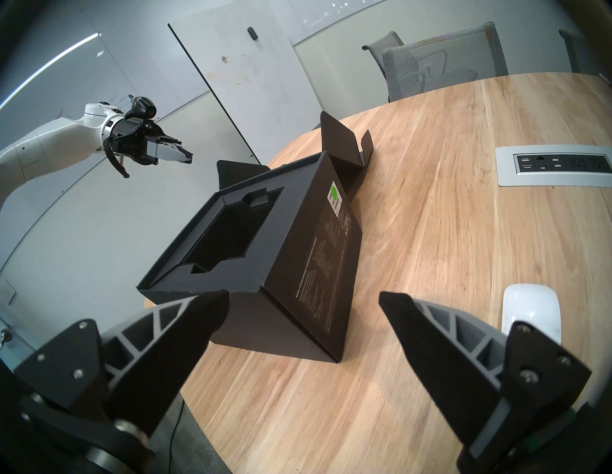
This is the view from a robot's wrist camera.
Prompt: How far is it from point (x=91, y=312) over to point (x=181, y=273)? In m, please. A rough figure will do. Leave out the unit.
Response: 1.89

Prompt: From where the camera sits, does point (x=231, y=82) lie nearer than point (x=446, y=146)? Return a boolean.
Response: False

Prompt: Which is the closer of the two, point (x=181, y=273) or point (x=272, y=246)?
Response: point (x=272, y=246)

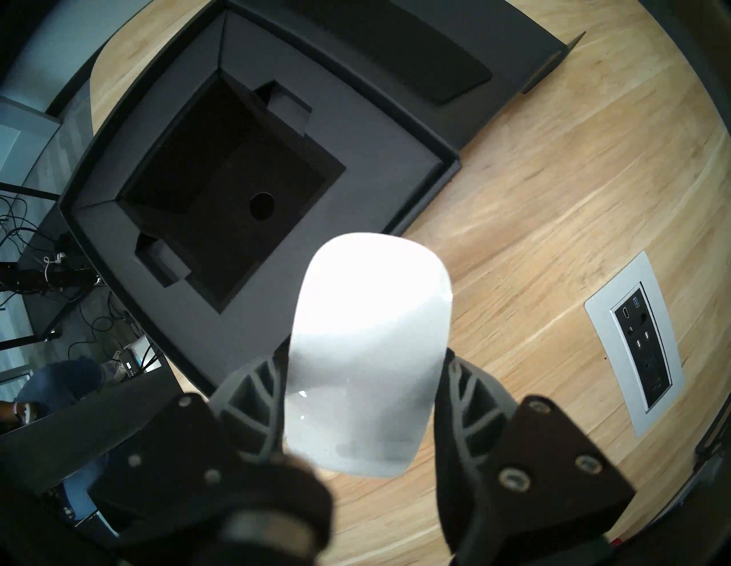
Prompt: How far is it from the smooth white oval mouse at (x=370, y=343) over to point (x=384, y=183)? In m, please. A rough figure will do. Leave out the unit.
Response: 0.10

Prompt: From where the camera sits, does the smooth white oval mouse at (x=370, y=343) lie nearer than point (x=384, y=183)? Return a boolean.
Response: True

Prompt: Which is the closer of the two, point (x=183, y=30) or point (x=555, y=242)?
Response: point (x=183, y=30)

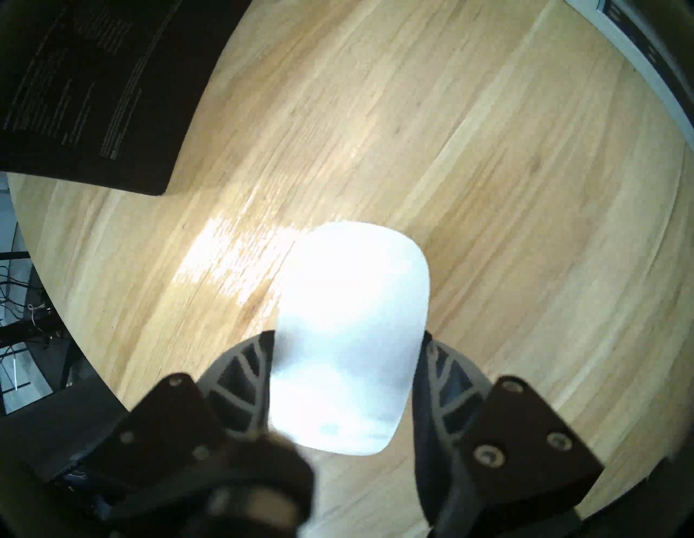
Prompt: How far is it from point (x=478, y=180) over to point (x=423, y=154)? In m, please. A rough figure will do. Leave out the unit.
Response: 0.04

Prompt: From where the camera sits, does the white mouse at (x=349, y=338) lie nearer than point (x=474, y=387)? Return a boolean.
Response: False

